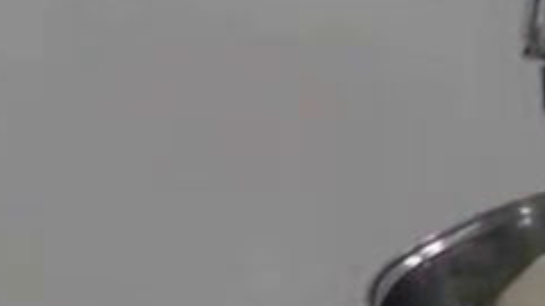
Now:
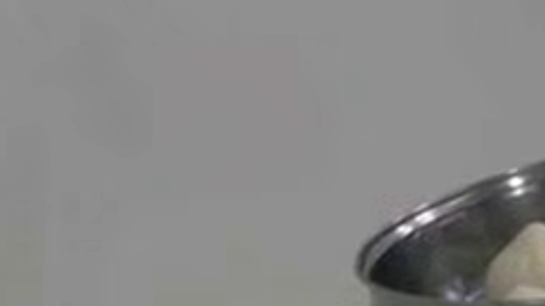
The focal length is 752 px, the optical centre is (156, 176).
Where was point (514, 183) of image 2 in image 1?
[523, 212]
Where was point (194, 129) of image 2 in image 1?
[195, 156]
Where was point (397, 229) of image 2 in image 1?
[406, 260]
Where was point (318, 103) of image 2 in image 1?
[319, 130]
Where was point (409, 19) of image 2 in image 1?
[410, 44]
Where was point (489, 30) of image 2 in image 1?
[491, 55]
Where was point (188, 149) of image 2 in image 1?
[188, 177]
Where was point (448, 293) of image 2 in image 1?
out of view
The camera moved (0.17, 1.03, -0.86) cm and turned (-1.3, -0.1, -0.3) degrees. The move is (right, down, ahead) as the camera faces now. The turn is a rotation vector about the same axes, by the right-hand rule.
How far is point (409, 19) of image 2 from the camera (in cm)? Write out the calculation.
Match in image 1: (410, 44)
Lens distortion: small
With the camera's turn undone = (410, 44) rotated by (1.3, 0.1, 0.3) degrees = (413, 28)
Shift in y = 28 - 19 = 9 px, too small to triangulate
Estimated depth ≈ 68.3 cm
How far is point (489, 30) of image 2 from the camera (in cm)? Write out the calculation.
Match in image 1: (491, 55)
Lens distortion: small
With the camera's turn undone = (491, 55) rotated by (1.3, 0.1, 0.3) degrees = (495, 39)
Shift in y = 39 - 30 = 9 px, too small to triangulate
Estimated depth ≈ 68.9 cm
